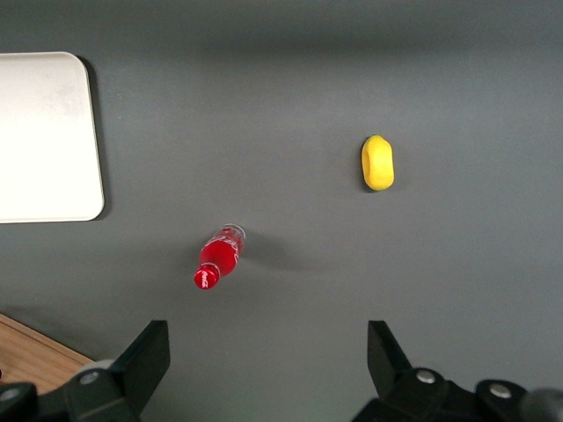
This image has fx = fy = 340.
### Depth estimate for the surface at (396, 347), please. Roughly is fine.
Approximately 11 cm

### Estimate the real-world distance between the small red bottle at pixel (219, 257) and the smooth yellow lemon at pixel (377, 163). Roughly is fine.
Approximately 27 cm

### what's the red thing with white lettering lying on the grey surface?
It looks like a small red soda bottle with a red cap.

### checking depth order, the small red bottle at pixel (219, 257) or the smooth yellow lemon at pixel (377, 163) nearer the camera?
The small red bottle

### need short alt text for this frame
Gripper view of items on a grey surface

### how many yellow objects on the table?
just one

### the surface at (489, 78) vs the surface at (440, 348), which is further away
The surface at (440, 348)

